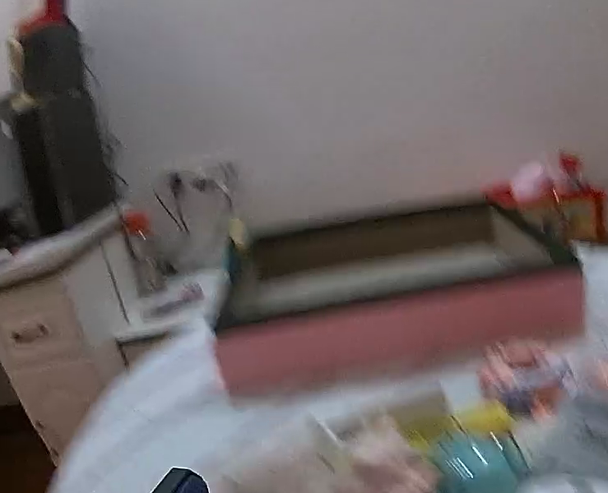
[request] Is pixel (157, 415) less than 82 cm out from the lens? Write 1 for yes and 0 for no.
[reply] 1
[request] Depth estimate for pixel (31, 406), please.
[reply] Its depth is about 116.5 cm.
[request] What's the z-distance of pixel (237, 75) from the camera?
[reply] I'd say 145.0 cm.
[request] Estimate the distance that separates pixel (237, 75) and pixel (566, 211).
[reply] Somewhere around 102.9 cm.
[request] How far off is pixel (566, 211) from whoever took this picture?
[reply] It's about 128.5 cm away.
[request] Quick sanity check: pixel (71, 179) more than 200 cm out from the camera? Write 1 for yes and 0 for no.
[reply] 0
